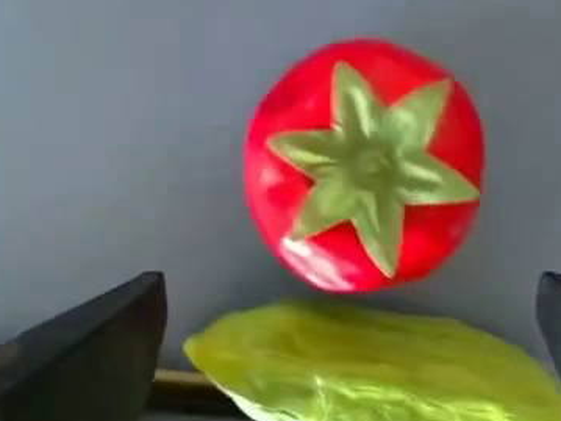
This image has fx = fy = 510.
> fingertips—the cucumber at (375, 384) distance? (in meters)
Looks like 0.051 meters.
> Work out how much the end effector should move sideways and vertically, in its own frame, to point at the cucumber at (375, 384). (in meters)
Move 0.009 meters to the right and 0.044 meters down.
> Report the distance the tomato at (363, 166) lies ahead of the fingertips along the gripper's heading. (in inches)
Something like 0.6 inches.
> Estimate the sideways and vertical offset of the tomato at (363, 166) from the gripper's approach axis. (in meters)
To center the tomato at (363, 166) on the tool axis, the gripper moves 0.002 meters to the right and 0.024 meters up.
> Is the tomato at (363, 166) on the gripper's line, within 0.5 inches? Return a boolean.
False
